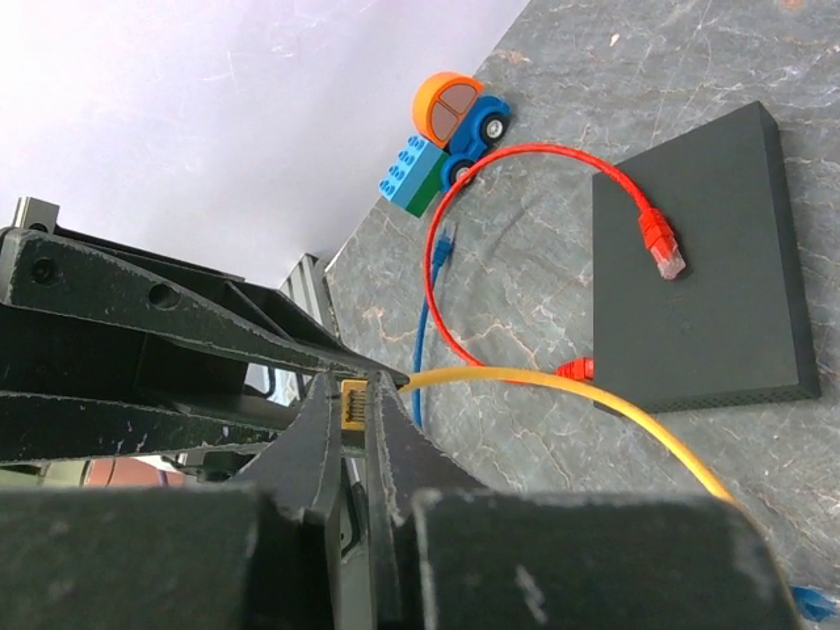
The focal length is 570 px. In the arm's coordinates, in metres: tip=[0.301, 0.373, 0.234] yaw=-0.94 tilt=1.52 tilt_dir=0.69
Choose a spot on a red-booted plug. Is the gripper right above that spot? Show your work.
Red-booted plug: at (660, 243)
Spot straight below the gripper: (729, 526)
Gap right in the picture ≈ 0.029 m, after correcting for the viewing angle (in raw pixels, the point is left of the landing spot)
Gap up in the picture ≈ 0.136 m
Picture right, in the arm's axes = (cos(yaw), sin(yaw)) = (cos(-0.94), sin(-0.94)) = (0.590, -0.808)
Picture up, in the arm's axes = (-sin(yaw), cos(yaw)) = (0.808, 0.590)
Move = gap right × picture right + gap up × picture up = 0.029 × (0.590, -0.808) + 0.136 × (0.808, 0.590) = (0.127, 0.057) m
Goal = tip + move = (0.301, 0.373) + (0.127, 0.057) = (0.428, 0.430) m
Distance to move = √(0.127² + 0.057²) = 0.139 m
Lined up (within 0.02 m)? 0.139 ≥ 0.02, so no
